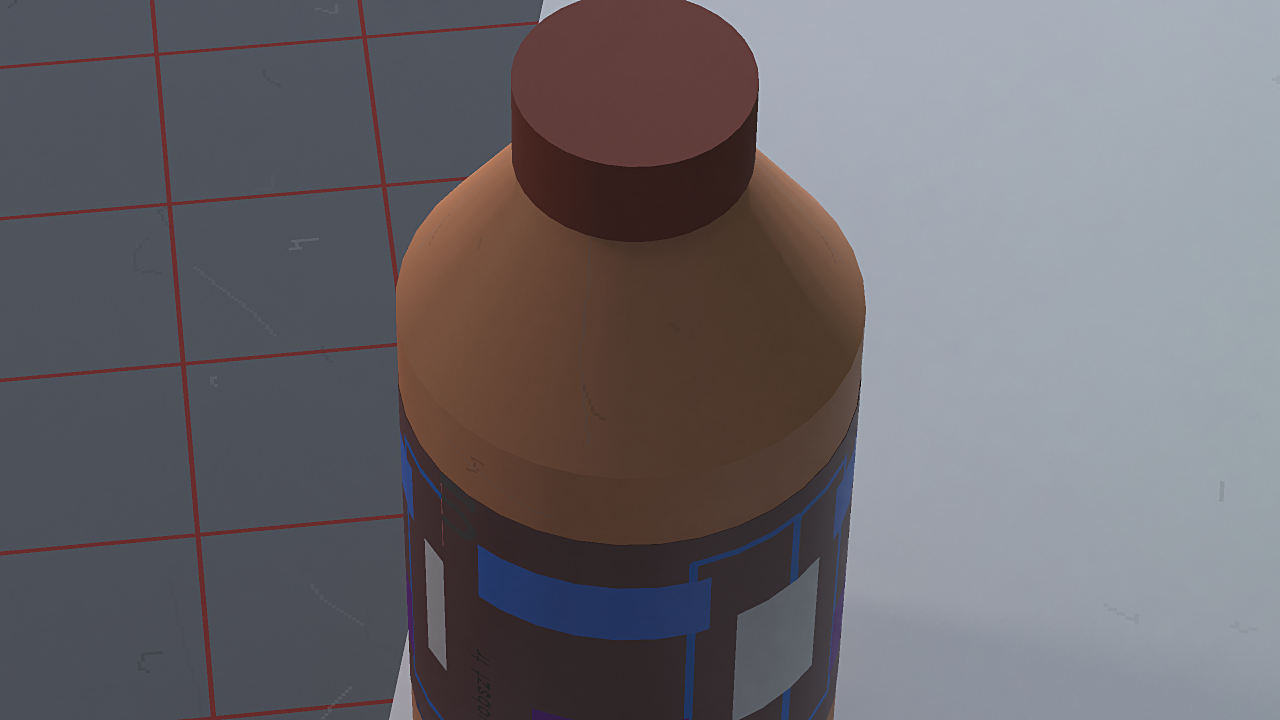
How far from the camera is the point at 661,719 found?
567 millimetres

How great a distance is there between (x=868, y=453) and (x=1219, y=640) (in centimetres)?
6.1

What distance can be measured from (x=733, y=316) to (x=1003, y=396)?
0.455 ft

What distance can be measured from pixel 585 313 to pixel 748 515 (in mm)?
36

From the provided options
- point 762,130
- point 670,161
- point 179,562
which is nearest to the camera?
point 670,161

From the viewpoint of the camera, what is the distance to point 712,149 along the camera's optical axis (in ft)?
1.682

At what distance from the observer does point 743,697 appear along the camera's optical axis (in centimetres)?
57.0

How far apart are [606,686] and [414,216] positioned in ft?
0.469

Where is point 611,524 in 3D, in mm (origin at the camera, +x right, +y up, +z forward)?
(-4, -20, 537)

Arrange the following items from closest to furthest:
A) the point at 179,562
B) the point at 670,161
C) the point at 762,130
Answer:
1. the point at 670,161
2. the point at 179,562
3. the point at 762,130

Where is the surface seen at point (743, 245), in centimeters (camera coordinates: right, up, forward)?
(1.3, 1.4, 52.9)

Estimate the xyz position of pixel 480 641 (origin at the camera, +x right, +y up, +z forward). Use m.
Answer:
(-0.021, -0.037, 0.565)

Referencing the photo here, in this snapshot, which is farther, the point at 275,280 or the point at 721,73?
the point at 275,280

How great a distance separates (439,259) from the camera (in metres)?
0.542

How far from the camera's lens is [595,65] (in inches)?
20.54

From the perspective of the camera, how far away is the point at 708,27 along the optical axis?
52.6 centimetres

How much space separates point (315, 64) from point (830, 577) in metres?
0.175

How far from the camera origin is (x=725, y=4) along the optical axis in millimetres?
716

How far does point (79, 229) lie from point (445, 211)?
0.147 metres

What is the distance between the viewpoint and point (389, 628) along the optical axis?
63.0 cm

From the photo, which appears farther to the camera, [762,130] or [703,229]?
[762,130]

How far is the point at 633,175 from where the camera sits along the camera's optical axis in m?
0.512

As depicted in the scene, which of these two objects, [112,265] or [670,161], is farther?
[112,265]
